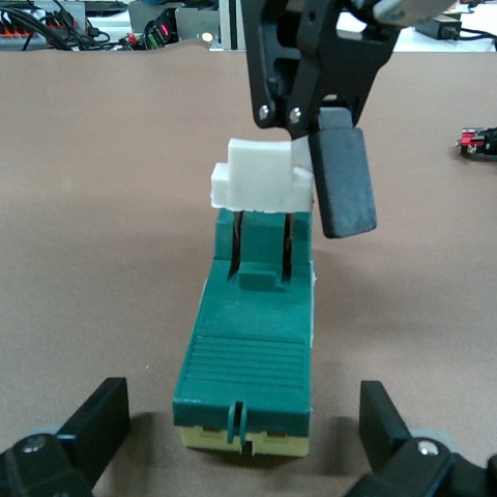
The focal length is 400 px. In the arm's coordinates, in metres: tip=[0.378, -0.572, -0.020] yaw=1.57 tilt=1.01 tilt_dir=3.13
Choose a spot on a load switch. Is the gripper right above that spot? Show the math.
Load switch: pixel (250, 342)
Where the gripper would land: (243, 404)
Gap right in the picture ≈ 0.004 m
Gap up in the picture ≈ 0.000 m
Picture right, in the arm's axes = (cos(yaw), sin(yaw)) = (cos(1.57), sin(1.57)) = (0.001, 1.000)
Picture up, in the arm's axes = (-sin(yaw), cos(yaw)) = (-1.000, 0.001)
Move = gap right * picture right + gap up * picture up = 0.004 * (0.001, 1.000) + 0.000 * (-1.000, 0.001) = (0.000, 0.004) m
New position = tip + move = (0.378, -0.572) + (0.000, 0.004) = (0.378, -0.568) m
Distance to move = sqrt(0.000^2 + 0.004^2) = 0.004 m
Lined up (within 0.02 m)? 0.004 < 0.02, so yes
